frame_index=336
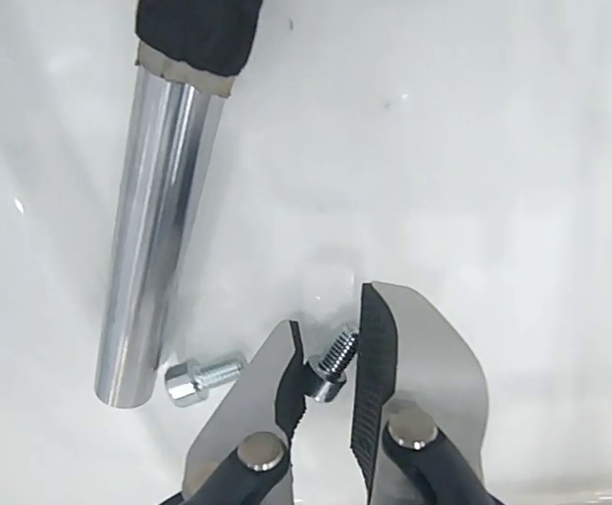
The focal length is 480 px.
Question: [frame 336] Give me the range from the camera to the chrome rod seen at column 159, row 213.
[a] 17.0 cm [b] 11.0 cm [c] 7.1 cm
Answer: b

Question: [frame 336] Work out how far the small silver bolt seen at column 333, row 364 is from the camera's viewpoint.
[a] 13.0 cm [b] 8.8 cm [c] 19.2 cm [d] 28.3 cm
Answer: a

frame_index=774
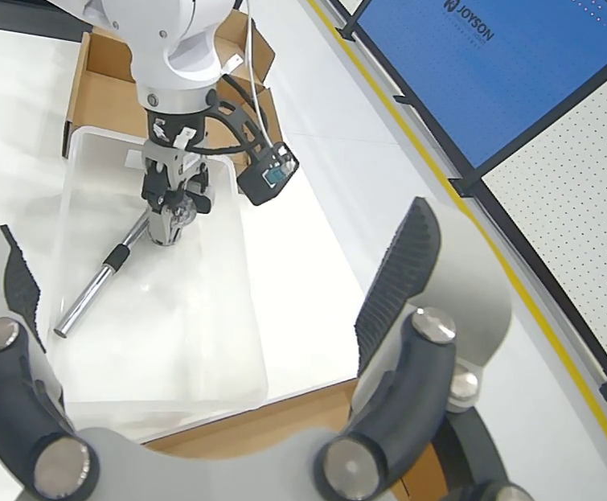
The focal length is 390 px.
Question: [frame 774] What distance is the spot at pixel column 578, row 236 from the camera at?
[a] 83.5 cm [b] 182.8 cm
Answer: b

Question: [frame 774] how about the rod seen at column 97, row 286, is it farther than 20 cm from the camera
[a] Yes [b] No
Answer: a

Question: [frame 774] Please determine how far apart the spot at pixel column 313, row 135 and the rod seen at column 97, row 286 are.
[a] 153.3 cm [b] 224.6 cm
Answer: a

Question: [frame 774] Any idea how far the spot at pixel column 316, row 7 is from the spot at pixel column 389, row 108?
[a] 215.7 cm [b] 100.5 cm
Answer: b

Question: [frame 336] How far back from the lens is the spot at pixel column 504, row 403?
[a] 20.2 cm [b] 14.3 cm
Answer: b

